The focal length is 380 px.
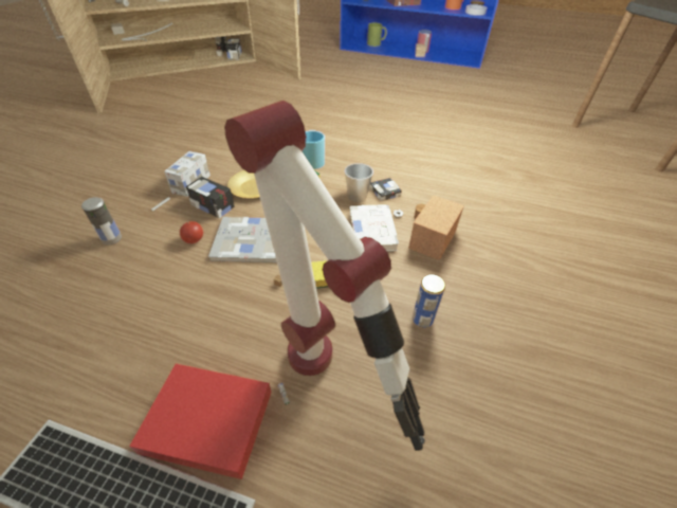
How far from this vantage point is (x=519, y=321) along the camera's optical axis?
914mm

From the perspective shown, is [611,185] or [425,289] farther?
[611,185]

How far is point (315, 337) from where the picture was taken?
28.45 inches

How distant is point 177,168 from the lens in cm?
120.6

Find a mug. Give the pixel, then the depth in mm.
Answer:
(314, 149), 1314 mm

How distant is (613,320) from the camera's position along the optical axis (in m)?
0.922

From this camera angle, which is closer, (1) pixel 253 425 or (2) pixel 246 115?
(2) pixel 246 115

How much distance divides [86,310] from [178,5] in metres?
1.630

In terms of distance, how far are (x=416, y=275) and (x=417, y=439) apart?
0.477 meters

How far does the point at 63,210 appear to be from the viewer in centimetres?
118.0

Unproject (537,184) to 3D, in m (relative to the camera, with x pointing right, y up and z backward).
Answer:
(0.703, 0.244, -1.326)

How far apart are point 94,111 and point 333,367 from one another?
1618 mm

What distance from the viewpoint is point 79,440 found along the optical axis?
0.689 m

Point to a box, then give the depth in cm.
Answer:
[204,420], 69.2 cm

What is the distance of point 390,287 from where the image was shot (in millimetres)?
982

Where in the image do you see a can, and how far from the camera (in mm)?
[427, 301], 823 mm

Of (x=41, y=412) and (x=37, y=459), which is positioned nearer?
(x=37, y=459)

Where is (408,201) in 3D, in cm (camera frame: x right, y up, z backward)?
(23.2, 17.3, -124.3)

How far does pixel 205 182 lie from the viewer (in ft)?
3.843

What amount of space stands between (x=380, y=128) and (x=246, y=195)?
688 millimetres
